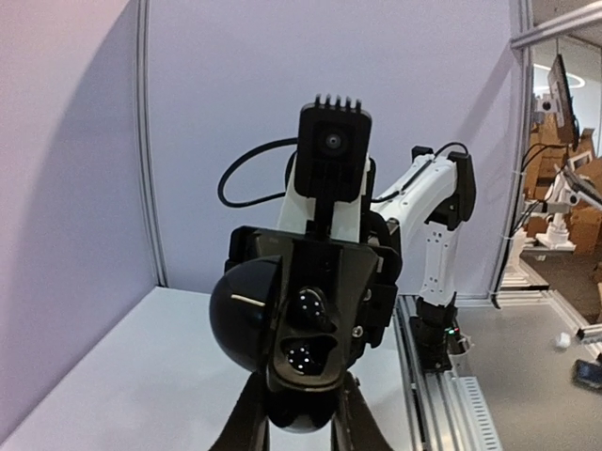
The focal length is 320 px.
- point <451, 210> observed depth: 46 centimeters
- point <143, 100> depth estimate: 79 centimeters
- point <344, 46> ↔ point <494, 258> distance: 71 centimeters
